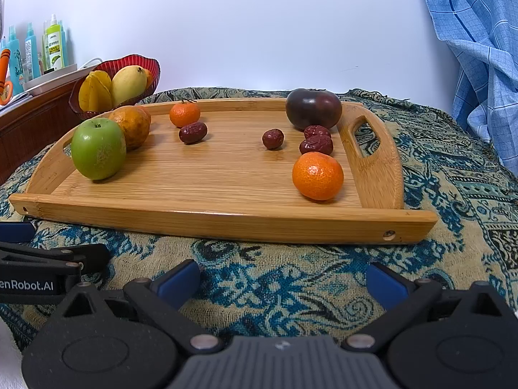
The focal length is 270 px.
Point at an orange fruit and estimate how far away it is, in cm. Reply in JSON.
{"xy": [318, 174], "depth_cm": 18.2}
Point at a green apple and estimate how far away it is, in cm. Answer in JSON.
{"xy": [98, 143], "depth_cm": 19.5}
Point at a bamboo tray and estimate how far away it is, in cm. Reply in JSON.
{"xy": [219, 187], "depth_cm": 21.2}
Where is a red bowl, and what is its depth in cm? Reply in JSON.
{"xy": [111, 66], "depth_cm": 51.9}
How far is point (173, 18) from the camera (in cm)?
56.2
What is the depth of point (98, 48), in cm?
59.5
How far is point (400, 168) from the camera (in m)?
0.188
